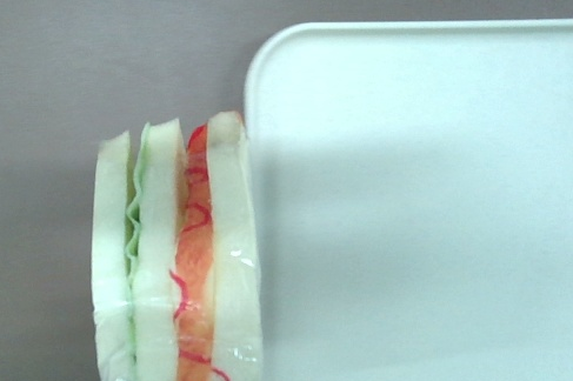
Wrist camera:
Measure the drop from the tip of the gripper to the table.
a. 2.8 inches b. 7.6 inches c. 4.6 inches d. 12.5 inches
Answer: c
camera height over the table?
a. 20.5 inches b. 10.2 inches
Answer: b
